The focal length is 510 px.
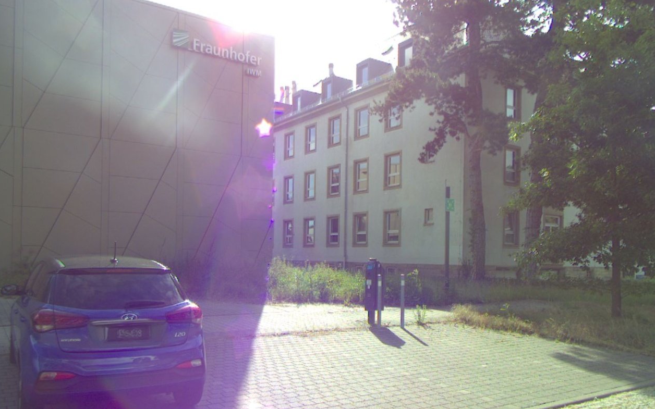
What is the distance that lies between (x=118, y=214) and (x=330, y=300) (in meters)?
8.37

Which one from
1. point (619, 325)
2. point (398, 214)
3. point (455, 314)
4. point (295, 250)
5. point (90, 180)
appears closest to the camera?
point (619, 325)

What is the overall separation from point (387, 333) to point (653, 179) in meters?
6.86

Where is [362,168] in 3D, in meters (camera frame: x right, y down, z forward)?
(2.40, -2.40, 36.99)

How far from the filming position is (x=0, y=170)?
1521cm

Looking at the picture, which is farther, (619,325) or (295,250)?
(295,250)

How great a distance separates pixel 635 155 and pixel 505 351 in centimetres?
657

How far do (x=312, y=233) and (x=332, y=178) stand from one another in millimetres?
5769

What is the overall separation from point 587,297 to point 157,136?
48.4ft

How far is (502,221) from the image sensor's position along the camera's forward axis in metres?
33.9

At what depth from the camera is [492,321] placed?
11733 millimetres

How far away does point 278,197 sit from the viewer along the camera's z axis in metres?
43.0

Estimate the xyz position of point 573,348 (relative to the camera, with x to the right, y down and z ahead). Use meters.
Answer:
(4.16, 2.38, 9.12)

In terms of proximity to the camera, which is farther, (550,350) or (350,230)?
(350,230)

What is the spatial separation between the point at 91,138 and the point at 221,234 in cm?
580

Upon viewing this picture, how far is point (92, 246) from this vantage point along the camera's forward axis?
16.8 meters

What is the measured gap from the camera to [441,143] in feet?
97.7

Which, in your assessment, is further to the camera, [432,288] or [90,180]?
[90,180]

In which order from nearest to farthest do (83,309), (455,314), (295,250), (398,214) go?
(83,309)
(455,314)
(398,214)
(295,250)

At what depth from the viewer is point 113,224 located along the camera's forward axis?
56.7 ft

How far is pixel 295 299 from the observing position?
1422cm

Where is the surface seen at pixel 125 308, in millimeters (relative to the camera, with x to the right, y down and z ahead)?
(-1789, 886, 4344)

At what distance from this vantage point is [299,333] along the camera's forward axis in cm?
921
